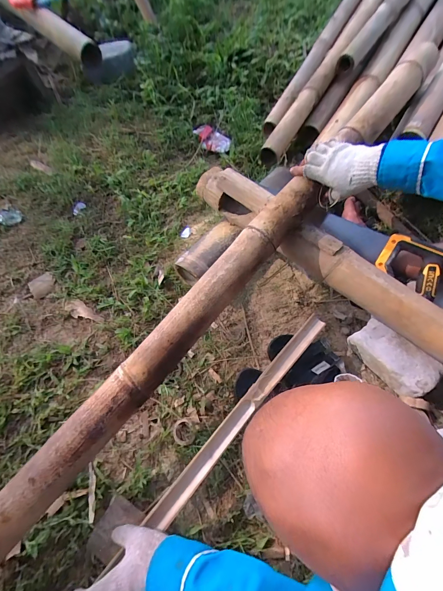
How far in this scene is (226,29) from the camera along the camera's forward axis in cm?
111.3

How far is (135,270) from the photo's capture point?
2.697ft

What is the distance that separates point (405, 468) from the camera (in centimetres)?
15.0

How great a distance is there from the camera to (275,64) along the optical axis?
103.0 cm

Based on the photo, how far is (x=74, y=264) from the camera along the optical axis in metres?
0.817

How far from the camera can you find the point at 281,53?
1.036 meters

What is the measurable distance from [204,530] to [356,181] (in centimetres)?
70.9

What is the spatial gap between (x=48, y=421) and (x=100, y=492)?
0.613 feet

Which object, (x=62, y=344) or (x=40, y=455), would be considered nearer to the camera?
(x=40, y=455)

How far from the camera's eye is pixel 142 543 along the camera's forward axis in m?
0.423

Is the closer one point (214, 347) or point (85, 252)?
point (214, 347)

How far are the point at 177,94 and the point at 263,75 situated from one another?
324mm

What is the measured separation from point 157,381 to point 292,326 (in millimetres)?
372

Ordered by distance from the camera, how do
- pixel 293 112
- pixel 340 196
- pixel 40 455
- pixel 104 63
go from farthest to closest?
pixel 104 63 > pixel 293 112 > pixel 340 196 > pixel 40 455

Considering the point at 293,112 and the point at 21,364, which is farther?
the point at 293,112

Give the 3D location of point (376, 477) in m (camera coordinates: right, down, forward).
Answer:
(0.077, 0.090, 0.145)

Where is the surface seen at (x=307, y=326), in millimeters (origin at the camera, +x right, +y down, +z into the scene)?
(181, 65, 616)

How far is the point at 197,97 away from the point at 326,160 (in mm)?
778

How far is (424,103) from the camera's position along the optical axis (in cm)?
71.6

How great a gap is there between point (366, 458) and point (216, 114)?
3.836 ft

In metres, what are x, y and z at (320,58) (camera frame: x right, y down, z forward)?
(0.328, -0.783, 0.965)

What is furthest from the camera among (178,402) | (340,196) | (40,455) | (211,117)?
(211,117)

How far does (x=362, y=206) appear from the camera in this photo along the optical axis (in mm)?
843
